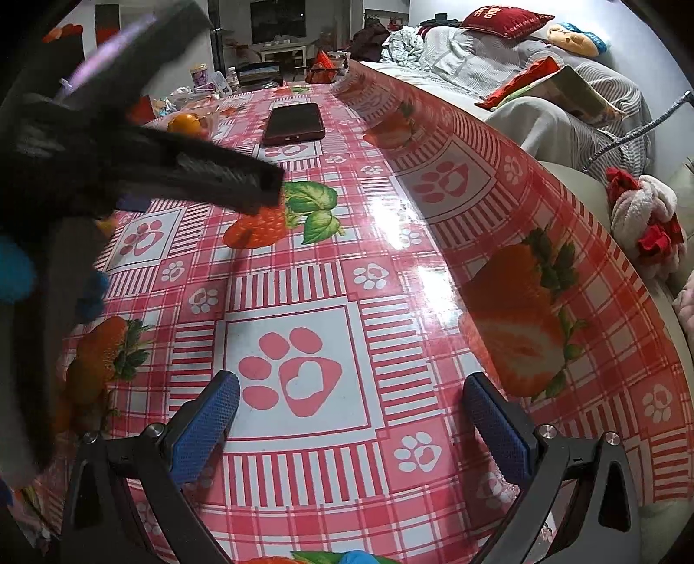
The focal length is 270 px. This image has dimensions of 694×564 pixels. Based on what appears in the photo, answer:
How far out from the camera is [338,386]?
112mm

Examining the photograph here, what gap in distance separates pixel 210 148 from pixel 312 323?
91 millimetres

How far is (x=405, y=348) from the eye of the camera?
0.400 ft

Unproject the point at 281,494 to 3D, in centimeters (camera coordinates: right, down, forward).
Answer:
(-2.7, 7.8, 8.2)

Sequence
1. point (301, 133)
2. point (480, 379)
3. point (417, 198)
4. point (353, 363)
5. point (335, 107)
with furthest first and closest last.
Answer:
point (335, 107)
point (301, 133)
point (417, 198)
point (353, 363)
point (480, 379)

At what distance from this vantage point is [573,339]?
0.307 feet

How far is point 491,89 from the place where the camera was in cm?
101.1

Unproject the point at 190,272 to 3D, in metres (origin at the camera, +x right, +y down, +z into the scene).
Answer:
(-0.102, -0.015, 0.149)

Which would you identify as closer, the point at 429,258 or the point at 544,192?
the point at 544,192

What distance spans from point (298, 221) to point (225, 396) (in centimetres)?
12.4

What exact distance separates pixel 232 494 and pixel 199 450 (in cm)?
3.2

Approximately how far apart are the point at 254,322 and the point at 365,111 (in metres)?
0.341

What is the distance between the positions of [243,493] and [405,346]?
9.8cm

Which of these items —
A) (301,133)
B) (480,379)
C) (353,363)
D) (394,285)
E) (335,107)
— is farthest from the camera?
(335,107)

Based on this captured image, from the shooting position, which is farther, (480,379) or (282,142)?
(282,142)

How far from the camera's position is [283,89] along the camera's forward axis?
0.472 metres

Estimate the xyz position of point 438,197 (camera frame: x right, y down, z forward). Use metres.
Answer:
(0.065, -0.073, 0.180)

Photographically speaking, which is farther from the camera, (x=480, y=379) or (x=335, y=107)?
(x=335, y=107)

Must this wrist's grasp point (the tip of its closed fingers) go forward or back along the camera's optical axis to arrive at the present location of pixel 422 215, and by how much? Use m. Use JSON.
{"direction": "forward", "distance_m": 0.050}

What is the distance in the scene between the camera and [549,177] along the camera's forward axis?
9.6 cm

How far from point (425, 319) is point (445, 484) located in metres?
0.080

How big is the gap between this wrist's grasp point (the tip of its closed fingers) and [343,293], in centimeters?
4.0

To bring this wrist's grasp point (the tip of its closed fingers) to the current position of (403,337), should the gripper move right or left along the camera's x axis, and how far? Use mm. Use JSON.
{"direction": "right", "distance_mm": 24}

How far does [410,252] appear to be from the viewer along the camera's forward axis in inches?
6.22

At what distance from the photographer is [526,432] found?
0.062m

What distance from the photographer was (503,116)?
494mm

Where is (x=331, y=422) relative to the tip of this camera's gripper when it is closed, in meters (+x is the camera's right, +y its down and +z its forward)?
(-0.009, 0.016, -0.027)
